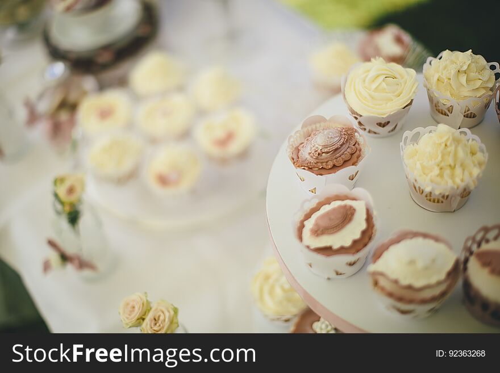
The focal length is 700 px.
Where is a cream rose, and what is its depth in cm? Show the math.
Location: (379, 87)
Opposite edges: (344, 92), (417, 83)
Span in the image = √((417 - 344)² + (92 - 83)²) = 74 px
Real span ≈ 7.0 cm
Distance = focal length · real span / span in the image = 700 · 7.0 / 74 = 66.2 cm
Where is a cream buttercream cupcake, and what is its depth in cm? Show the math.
Location: (414, 272)
Opposite edges: (372, 283), (458, 262)
Span in the image = √((458 - 372)² + (283 - 262)²) = 89 px
Real span ≈ 7.2 cm
Distance = focal length · real span / span in the image = 700 · 7.2 / 89 = 56.6 cm
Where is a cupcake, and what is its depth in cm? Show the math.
Location: (336, 231)
Opposite edges: (325, 277), (346, 188)
Span in the image = √((346 - 325)² + (277 - 188)²) = 91 px
Real span ≈ 7.9 cm
Distance = focal length · real span / span in the image = 700 · 7.9 / 91 = 60.8 cm
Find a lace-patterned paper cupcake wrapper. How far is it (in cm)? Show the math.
Location: (338, 260)
Opposite edges: (332, 278), (340, 185)
Span in the image = √((340 - 332)² + (278 - 185)²) = 93 px
Real span ≈ 7.9 cm
Distance = focal length · real span / span in the image = 700 · 7.9 / 93 = 59.5 cm
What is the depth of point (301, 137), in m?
0.666
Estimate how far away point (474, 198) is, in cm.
62.0
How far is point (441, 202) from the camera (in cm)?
60.7
